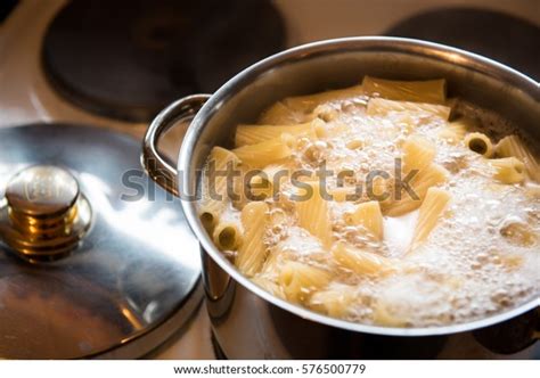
gripper opening for the lid knob located at (42, 191) - 4.2 centimeters
approx. length of the pasta tube located at (407, 89) - 4.7 centimeters
dist the lid knob located at (42, 191) to the pasta tube located at (407, 89) - 22.0 centimeters
